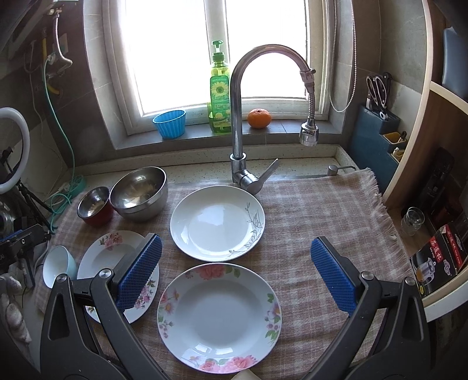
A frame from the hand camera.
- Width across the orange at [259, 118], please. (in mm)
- 77 mm
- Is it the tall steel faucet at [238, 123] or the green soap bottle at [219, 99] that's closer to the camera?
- the tall steel faucet
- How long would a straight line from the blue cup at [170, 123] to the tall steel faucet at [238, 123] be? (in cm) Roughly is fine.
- 26 cm
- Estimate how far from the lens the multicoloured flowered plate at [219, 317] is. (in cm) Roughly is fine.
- 22 cm
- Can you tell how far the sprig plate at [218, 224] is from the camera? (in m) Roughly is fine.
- 0.36 m
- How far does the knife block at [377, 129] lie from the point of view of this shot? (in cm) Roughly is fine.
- 36 cm
